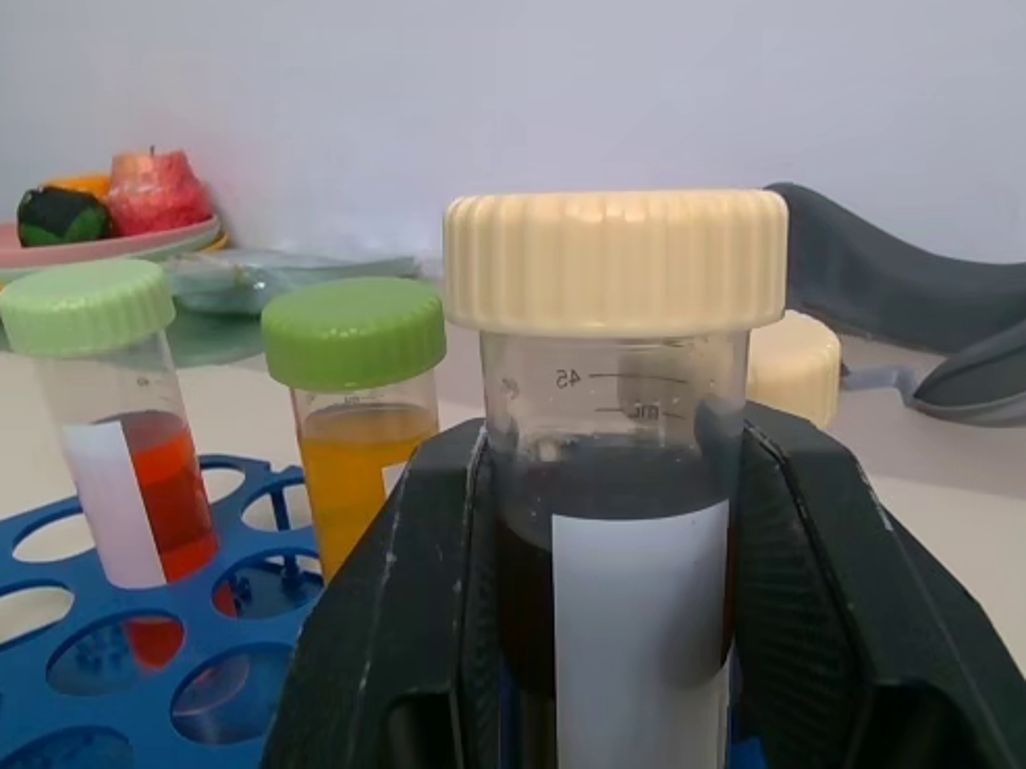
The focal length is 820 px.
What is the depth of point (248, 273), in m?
0.51
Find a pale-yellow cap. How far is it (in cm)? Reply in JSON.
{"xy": [632, 264], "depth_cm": 6.7}
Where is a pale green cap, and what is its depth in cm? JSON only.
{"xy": [77, 310], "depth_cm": 16.8}
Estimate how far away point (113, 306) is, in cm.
17.0
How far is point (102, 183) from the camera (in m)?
0.67
